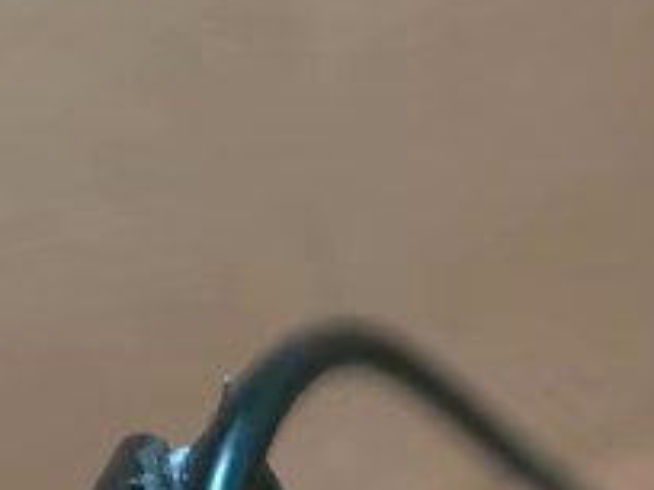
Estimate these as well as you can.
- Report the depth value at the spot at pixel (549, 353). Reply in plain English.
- 75.8 centimetres, roughly.
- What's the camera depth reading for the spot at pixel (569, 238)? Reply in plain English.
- Close to 70.0 centimetres.
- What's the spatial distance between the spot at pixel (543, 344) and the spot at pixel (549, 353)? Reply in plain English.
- Best guess: 1.3 centimetres.
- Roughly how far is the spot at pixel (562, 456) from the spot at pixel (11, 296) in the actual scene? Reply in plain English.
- About 47.1 centimetres apart.
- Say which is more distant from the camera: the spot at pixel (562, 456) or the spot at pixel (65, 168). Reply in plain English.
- It would be the spot at pixel (562, 456).
